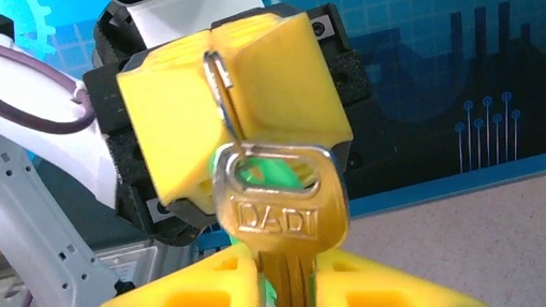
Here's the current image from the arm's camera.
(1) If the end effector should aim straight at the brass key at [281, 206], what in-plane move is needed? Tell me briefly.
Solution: That's 0.2 cm to the left and 2.3 cm up.
